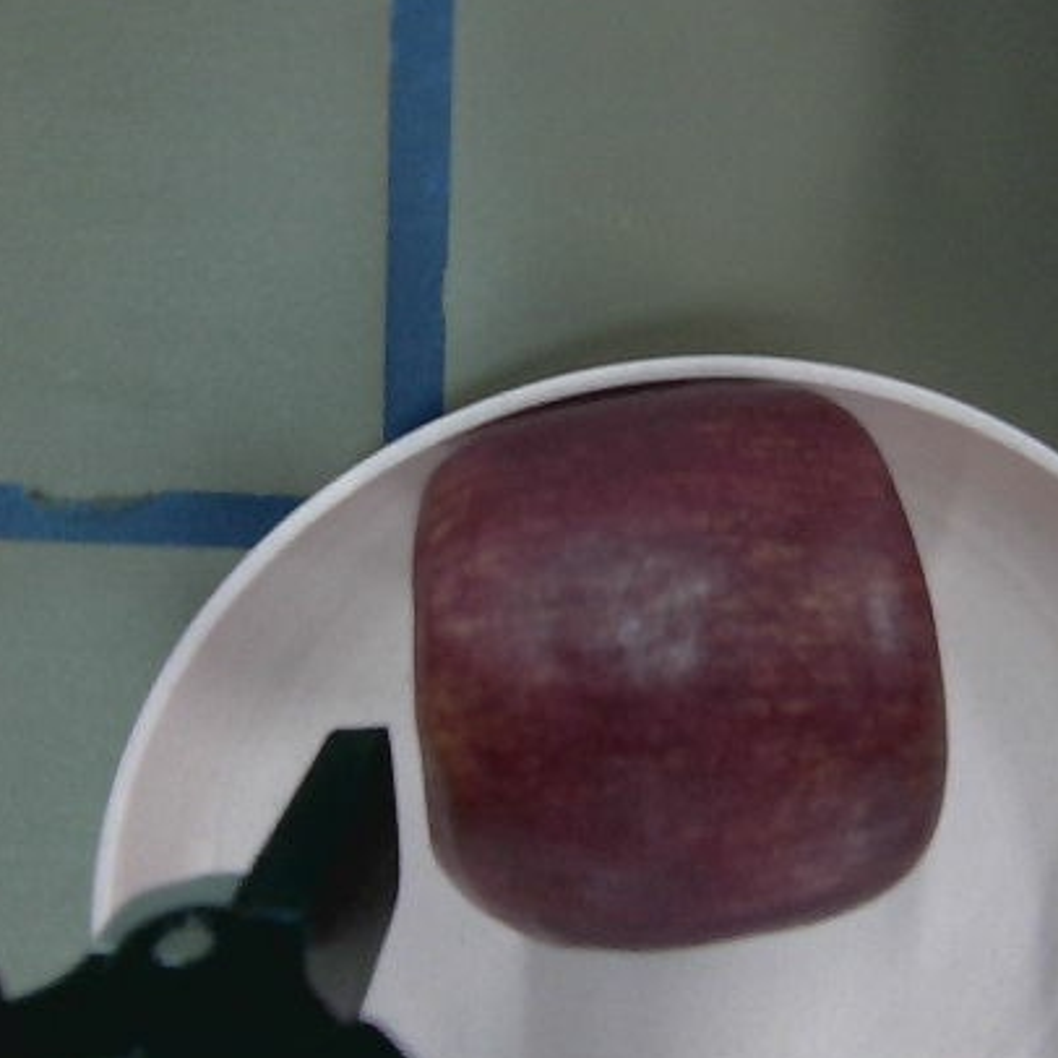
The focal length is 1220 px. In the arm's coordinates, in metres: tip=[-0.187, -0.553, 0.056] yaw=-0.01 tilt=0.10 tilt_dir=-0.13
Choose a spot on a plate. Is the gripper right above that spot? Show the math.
Plate: pixel (1004, 970)
Spot straight below the gripper: (757, 760)
Error right in the image ~ 0.056 m
Error up in the image ~ -0.074 m
Image right, in the arm's axes = (cos(yaw), sin(yaw)) = (cos(-0.01), sin(-0.01)) = (1.000, -0.010)
Image up, in the arm's axes = (-sin(yaw), cos(yaw)) = (0.010, 1.000)
Move = error right * image right + error up * image up = 0.056 * (1.000, -0.010) + (-0.074) * (0.010, 1.000) = (0.055, -0.075) m
Goal = tip + move = (-0.187, -0.553) + (0.055, -0.075) = (-0.132, -0.628) m
Length of the move = sqrt(0.055**2 + (-0.075)**2) = 0.093 m
Lined up (within 0.02 m)? 0.093 >= 0.02, so no
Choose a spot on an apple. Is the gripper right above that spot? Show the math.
Apple: pixel (681, 689)
Spot straight below the gripper: (757, 760)
Error right in the image ~ -0.011 m
Error up in the image ~ 0.020 m
Image right, in the arm's axes = (cos(yaw), sin(yaw)) = (cos(-0.01), sin(-0.01)) = (1.000, -0.010)
Image up, in the arm's axes = (-sin(yaw), cos(yaw)) = (0.010, 1.000)
Move = error right * image right + error up * image up = -0.011 * (1.000, -0.010) + 0.020 * (0.010, 1.000) = (-0.011, 0.020) m
Goal = tip + move = (-0.187, -0.553) + (-0.011, 0.020) = (-0.198, -0.533) m
Length of the move = sqrt((-0.011)**2 + 0.020**2) = 0.023 m
Lined up (within 0.02 m)? 0.023 >= 0.02, so no
